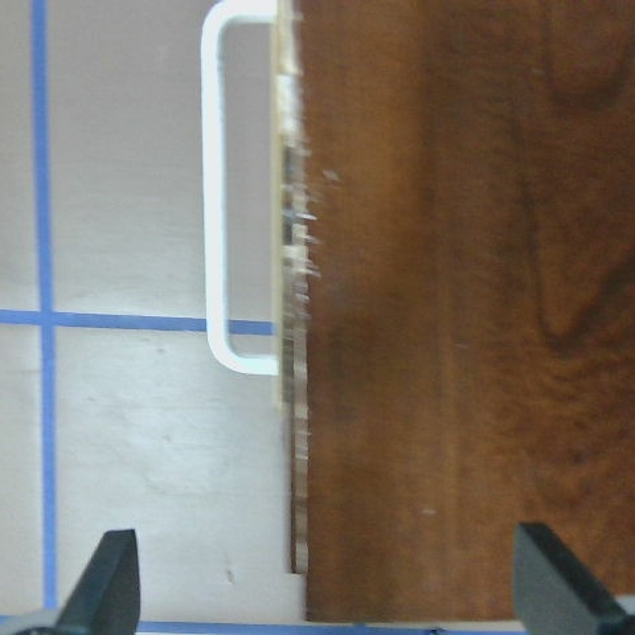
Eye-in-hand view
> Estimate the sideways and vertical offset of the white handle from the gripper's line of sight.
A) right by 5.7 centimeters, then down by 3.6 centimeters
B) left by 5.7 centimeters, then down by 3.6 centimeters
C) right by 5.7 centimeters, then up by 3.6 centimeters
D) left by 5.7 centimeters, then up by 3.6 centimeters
D
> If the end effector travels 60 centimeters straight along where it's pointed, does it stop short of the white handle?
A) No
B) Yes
A
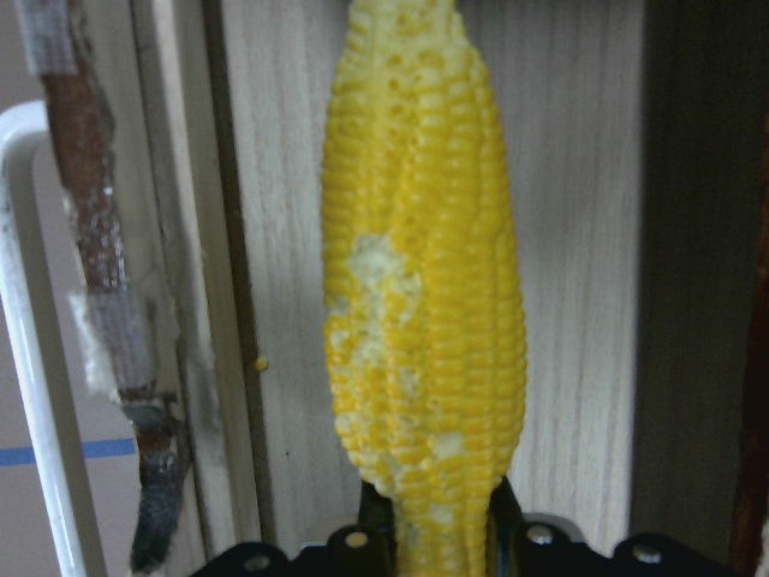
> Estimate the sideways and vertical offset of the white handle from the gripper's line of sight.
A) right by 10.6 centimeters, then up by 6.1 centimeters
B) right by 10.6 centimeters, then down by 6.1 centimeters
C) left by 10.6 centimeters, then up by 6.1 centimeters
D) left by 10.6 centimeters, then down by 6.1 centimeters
C
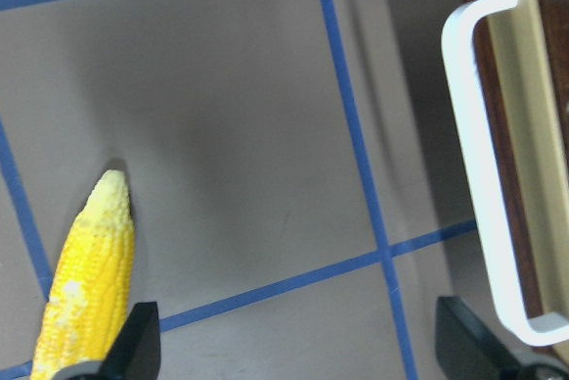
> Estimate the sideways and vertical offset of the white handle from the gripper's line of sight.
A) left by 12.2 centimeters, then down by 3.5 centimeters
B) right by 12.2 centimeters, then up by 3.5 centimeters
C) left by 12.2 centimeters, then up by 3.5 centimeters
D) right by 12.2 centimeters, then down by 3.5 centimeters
D
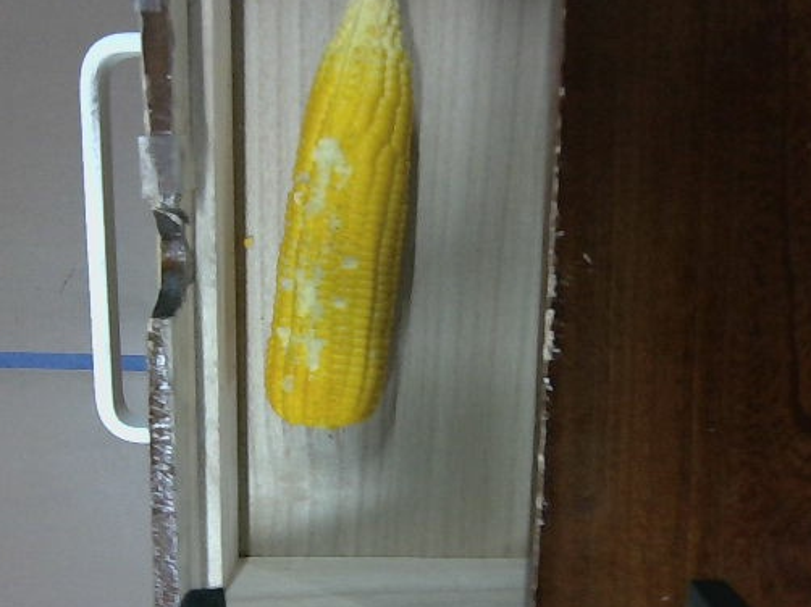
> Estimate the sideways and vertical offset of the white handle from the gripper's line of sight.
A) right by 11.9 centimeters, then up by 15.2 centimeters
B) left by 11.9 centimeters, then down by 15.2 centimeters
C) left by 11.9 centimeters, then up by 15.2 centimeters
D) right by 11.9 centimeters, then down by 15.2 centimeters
C
